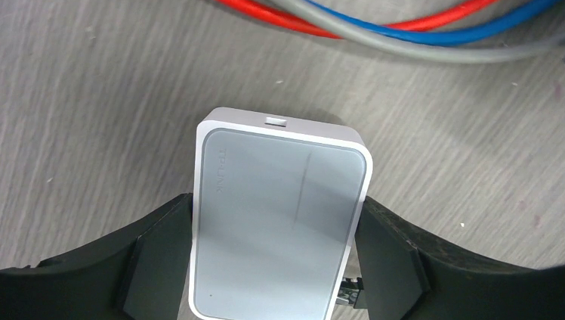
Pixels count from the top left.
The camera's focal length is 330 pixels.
So which is further, the point at (x=345, y=206) or the point at (x=504, y=104)?
The point at (x=504, y=104).
Compute the depth of the switch seen at (x=279, y=227) in camera coordinates. I need it in centimetres.
13.8 cm.
Compute the depth of the point at (x=146, y=272) in camera coordinates. I need it in centimetres.
9.3 cm.
What's the depth to the point at (x=127, y=166) (centimetres)?
15.4 cm.
Range to the point at (x=495, y=15) (centimetres)?
14.3 cm.
I'd like the distance from the camera to the point at (x=544, y=22). I need it in centimetres.
14.6 cm.
Estimate the distance between the camera and the point at (x=249, y=16). I need it in centimetres.
13.6 cm.
